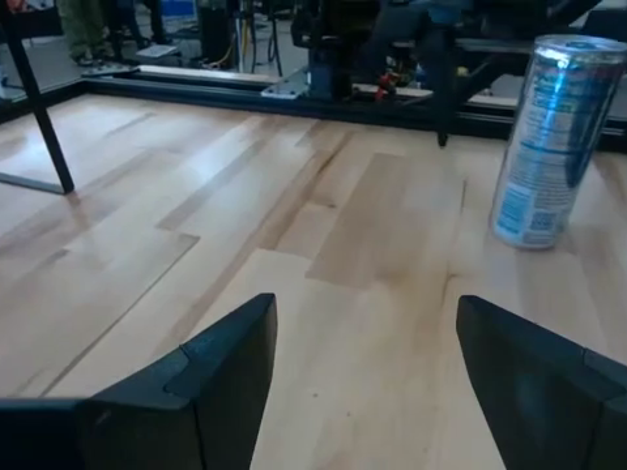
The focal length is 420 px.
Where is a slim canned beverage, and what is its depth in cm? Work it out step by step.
Position in the image: (579, 63)
Edges: (513, 128), (592, 151)
Size in the image = sqrt((592 - 513)^2 + (151 - 128)^2) = 82 px
Actual size ≈ 5.0 cm
Distance from the camera = focal length * actual size / size in the image = 420 * 5.0 / 82 = 25.6 cm
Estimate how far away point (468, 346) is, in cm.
9.9
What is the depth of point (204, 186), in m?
0.381
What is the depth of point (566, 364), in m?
0.068
